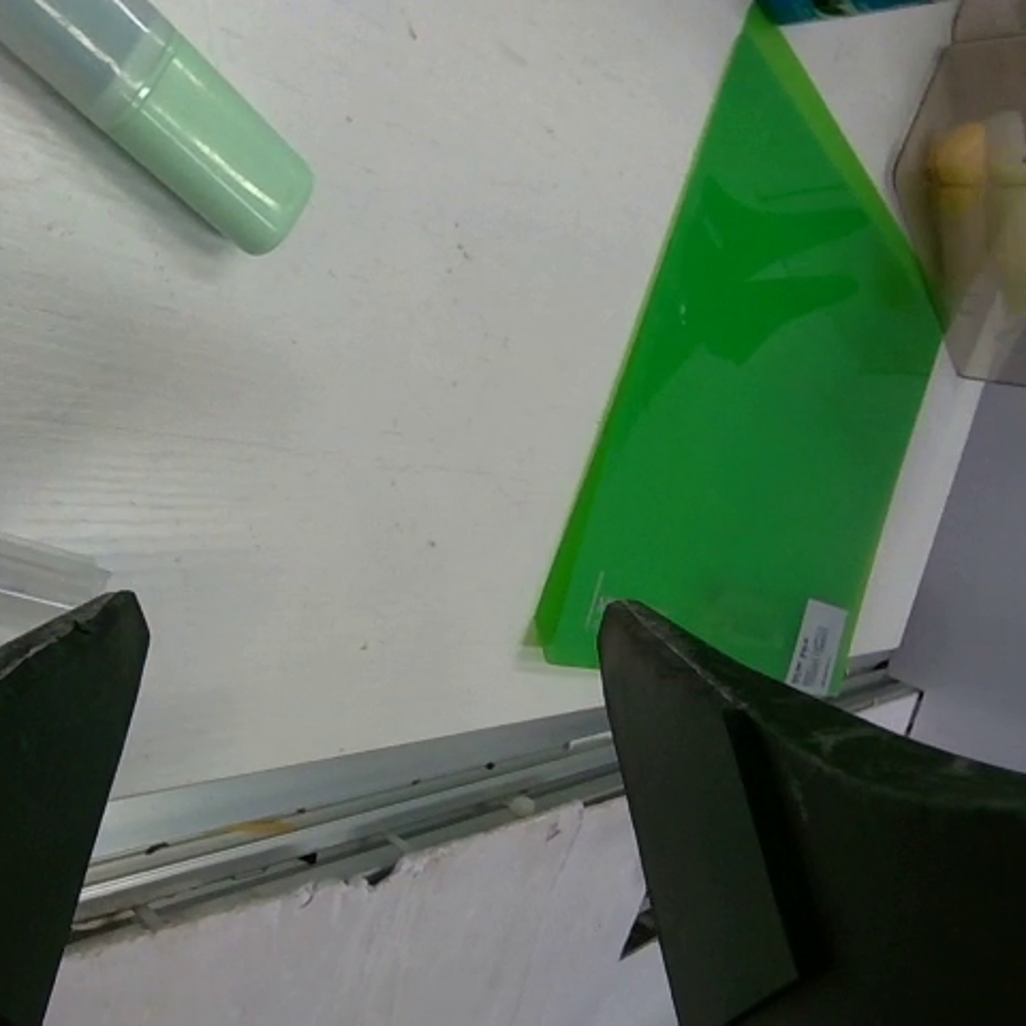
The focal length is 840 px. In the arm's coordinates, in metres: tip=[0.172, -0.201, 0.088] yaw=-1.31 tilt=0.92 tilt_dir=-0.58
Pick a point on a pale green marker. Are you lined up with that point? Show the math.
Pale green marker: at (112, 54)
Spot straight below the gripper: (168, 523)
Offset right in the image ~ -0.011 m
Offset up in the image ~ 0.096 m
Image right, in the arm's axes = (cos(yaw), sin(yaw)) = (cos(-1.31), sin(-1.31)) = (0.258, -0.966)
Image up, in the arm's axes = (-sin(yaw), cos(yaw)) = (0.966, 0.258)
Move = offset right * image right + offset up * image up = -0.011 * (0.258, -0.966) + 0.096 * (0.966, 0.258) = (0.090, 0.035) m
Goal = tip + move = (0.172, -0.201) + (0.090, 0.035) = (0.262, -0.166) m
Distance to move = sqrt(0.090**2 + 0.035**2) = 0.097 m
Lined up (within 0.02 m)? 0.097 >= 0.02, so no
